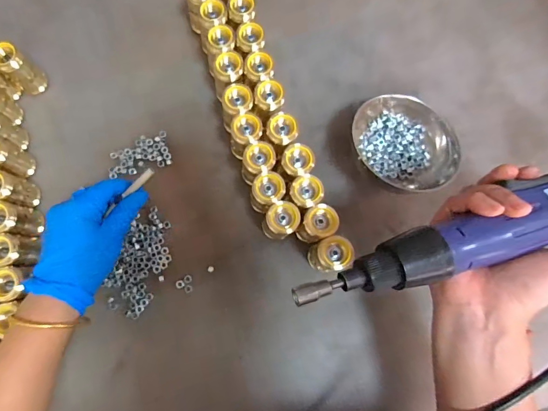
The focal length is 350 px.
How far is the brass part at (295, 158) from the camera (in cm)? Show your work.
Opposite edges: (295, 142), (295, 177)
True size ≈ 3.4 cm
Size in pixels = 177 - 142 = 35 px
Depth = focal length * true size / size in pixels = 350 * 3.4 / 35 = 34.0 cm
